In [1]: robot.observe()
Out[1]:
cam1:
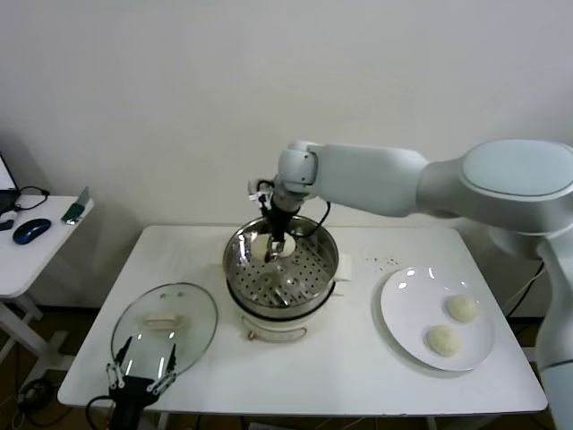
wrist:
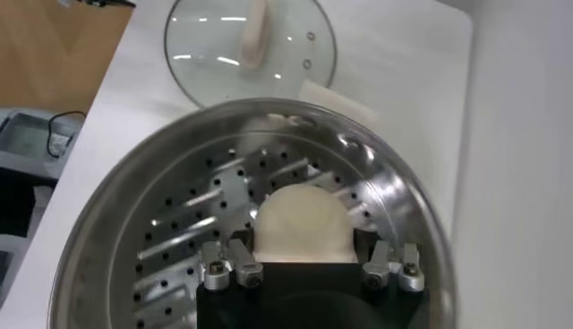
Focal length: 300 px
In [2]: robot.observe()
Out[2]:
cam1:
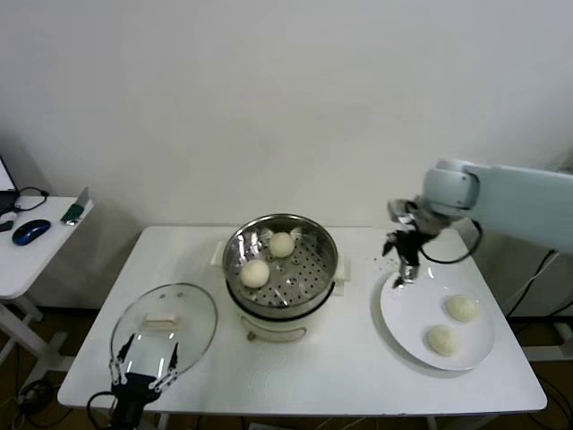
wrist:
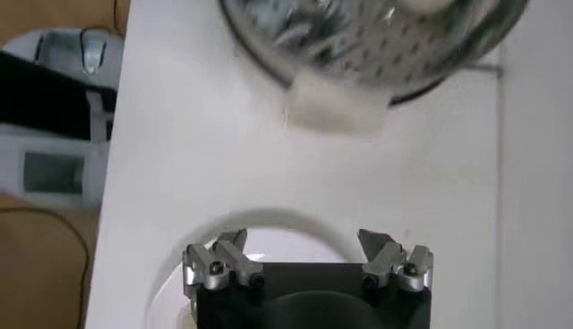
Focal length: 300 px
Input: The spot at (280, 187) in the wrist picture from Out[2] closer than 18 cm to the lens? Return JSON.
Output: {"result": false}
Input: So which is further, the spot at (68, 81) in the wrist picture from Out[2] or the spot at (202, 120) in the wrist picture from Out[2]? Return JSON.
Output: {"result": "spot at (68, 81) in the wrist picture from Out[2]"}
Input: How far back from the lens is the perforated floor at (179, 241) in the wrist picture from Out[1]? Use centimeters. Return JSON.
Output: {"result_cm": 27.9}
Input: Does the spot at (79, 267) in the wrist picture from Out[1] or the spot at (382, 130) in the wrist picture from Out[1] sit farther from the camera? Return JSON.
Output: {"result": "spot at (382, 130) in the wrist picture from Out[1]"}
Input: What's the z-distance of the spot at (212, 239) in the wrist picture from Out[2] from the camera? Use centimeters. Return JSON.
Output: {"result_cm": 41.4}
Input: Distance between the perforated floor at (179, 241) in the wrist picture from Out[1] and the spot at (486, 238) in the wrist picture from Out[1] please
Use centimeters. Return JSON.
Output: {"result_cm": 43.3}
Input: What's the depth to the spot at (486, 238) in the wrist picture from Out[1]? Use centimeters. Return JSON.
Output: {"result_cm": 44.3}
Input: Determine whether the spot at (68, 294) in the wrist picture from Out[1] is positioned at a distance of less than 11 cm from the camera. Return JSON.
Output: {"result": false}
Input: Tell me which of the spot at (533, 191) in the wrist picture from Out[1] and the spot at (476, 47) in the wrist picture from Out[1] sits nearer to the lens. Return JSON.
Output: {"result": "spot at (533, 191) in the wrist picture from Out[1]"}
